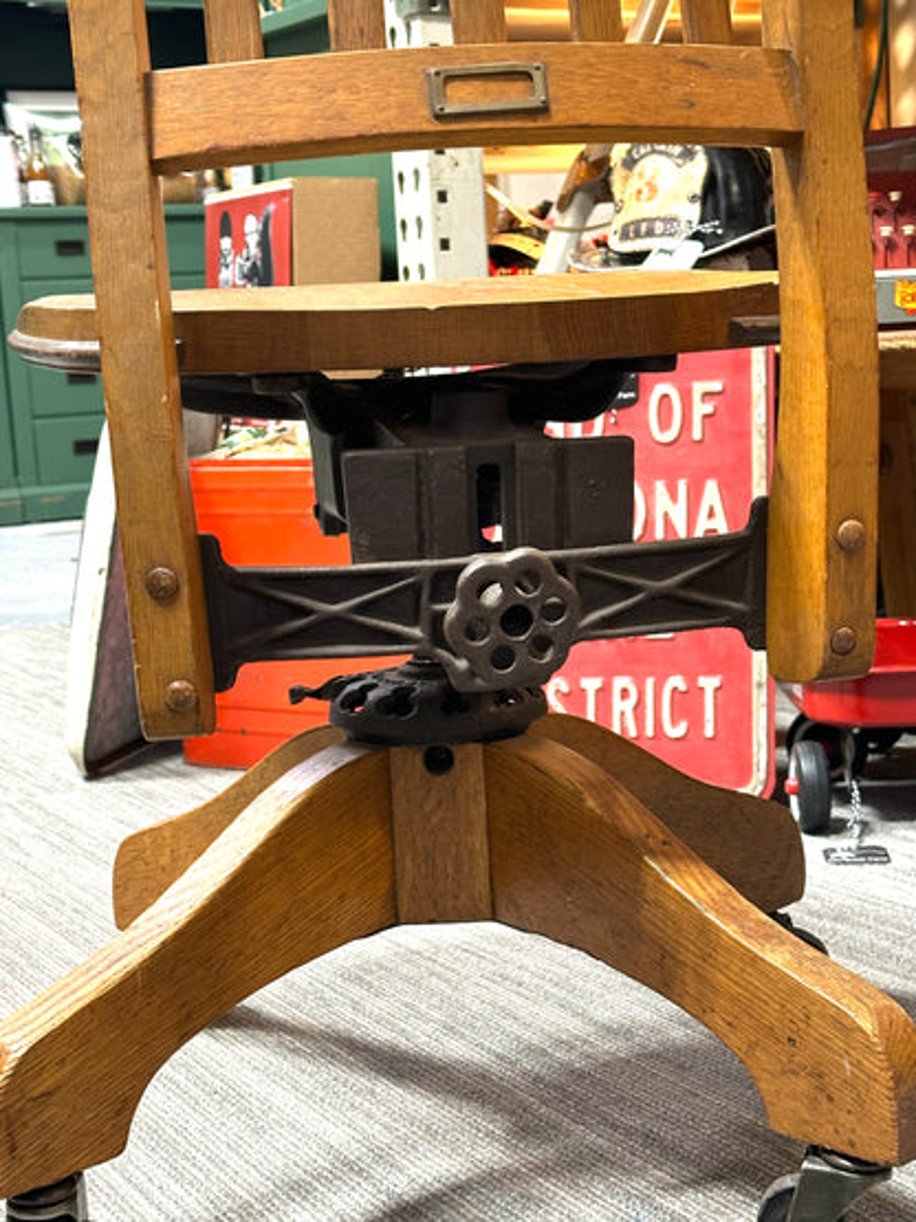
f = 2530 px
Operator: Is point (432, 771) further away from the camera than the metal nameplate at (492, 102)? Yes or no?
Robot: yes
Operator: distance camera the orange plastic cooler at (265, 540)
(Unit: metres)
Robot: approx. 2.849 metres
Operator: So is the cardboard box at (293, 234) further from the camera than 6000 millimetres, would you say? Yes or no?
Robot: no
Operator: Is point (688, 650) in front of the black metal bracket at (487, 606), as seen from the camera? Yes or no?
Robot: no
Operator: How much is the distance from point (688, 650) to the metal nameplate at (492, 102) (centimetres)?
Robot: approx. 116.9 centimetres
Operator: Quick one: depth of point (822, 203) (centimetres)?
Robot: approx. 164.1 centimetres
